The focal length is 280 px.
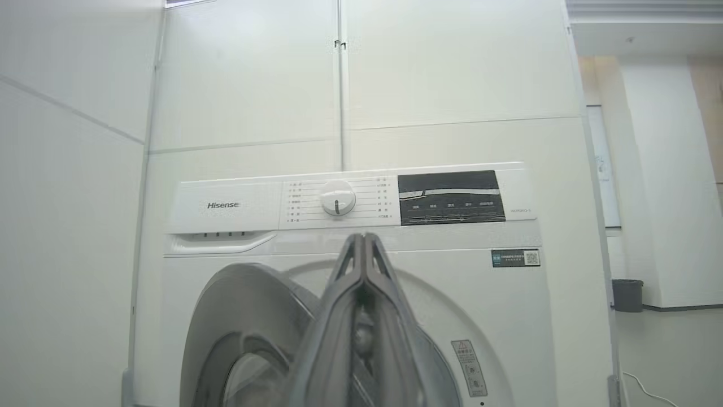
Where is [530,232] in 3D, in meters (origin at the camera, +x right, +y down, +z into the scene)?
(0.233, 0.048, 0.377)

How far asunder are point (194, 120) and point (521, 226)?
1164mm

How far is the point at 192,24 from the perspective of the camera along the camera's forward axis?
114.1 centimetres

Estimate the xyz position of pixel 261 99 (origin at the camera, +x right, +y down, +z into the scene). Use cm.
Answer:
(-37.4, -37.2, 106.0)

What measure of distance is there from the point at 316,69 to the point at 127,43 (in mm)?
741

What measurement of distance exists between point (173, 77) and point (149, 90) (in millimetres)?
123

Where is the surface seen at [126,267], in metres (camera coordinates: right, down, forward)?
(-0.887, 0.266, 1.039)

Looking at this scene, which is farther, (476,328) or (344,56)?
(344,56)

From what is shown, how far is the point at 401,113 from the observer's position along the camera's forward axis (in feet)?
3.349

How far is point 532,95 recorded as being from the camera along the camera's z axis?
985mm

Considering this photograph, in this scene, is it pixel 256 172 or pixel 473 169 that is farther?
pixel 256 172

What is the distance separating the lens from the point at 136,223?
107.3 centimetres

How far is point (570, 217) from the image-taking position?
3.146ft

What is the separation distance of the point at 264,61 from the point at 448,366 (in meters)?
1.150

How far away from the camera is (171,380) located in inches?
14.93

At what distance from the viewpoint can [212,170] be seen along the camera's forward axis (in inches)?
41.60

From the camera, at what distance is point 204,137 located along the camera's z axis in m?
1.063

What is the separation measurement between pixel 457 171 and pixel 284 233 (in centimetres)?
27.3

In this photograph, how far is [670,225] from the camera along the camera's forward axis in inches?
97.74

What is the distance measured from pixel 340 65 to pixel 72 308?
48.91 inches
